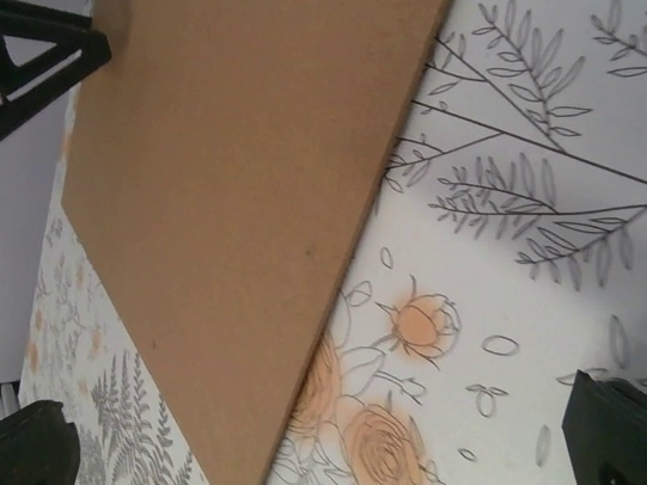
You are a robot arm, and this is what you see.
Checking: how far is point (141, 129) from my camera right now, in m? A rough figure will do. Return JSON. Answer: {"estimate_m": 0.27}
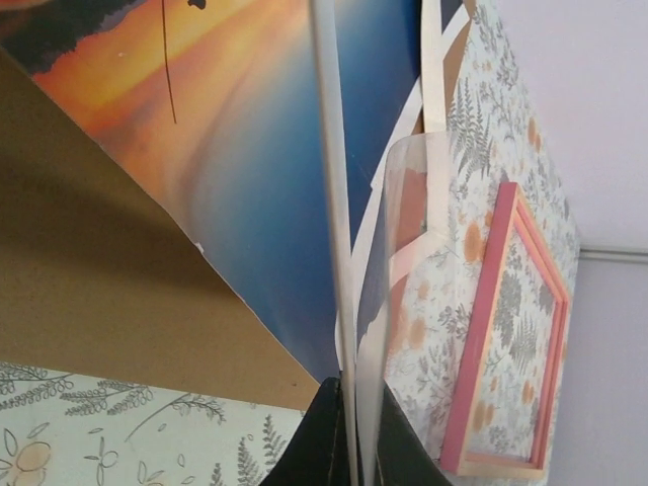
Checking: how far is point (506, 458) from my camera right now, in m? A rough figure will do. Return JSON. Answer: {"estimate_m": 0.63}
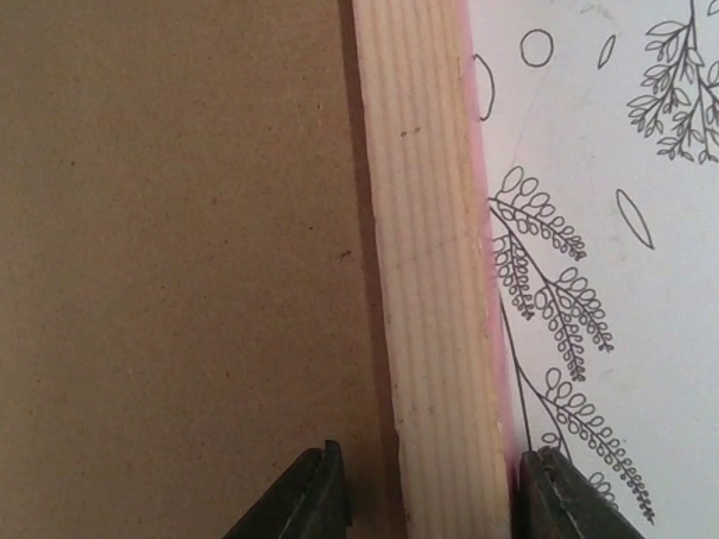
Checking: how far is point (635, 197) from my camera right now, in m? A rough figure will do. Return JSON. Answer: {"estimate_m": 0.09}
